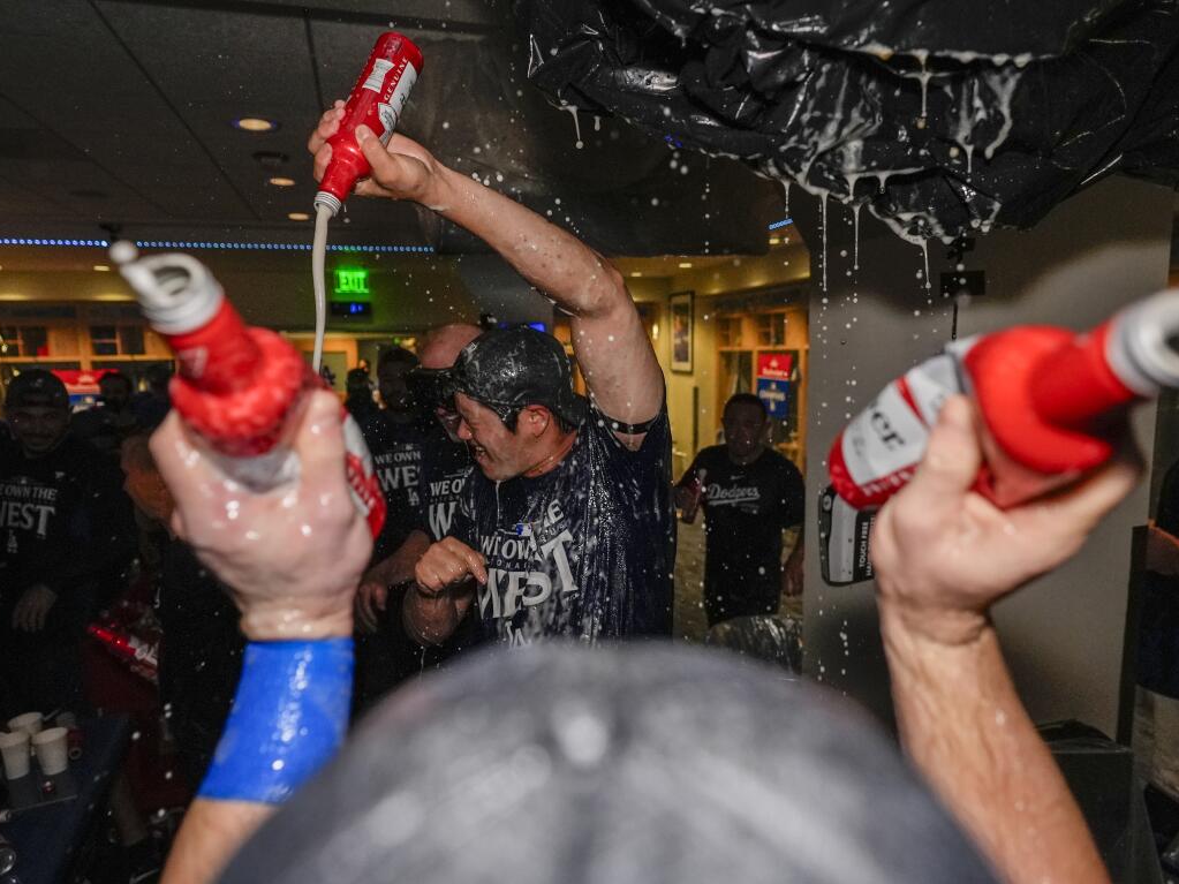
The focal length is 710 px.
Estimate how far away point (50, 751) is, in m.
2.512
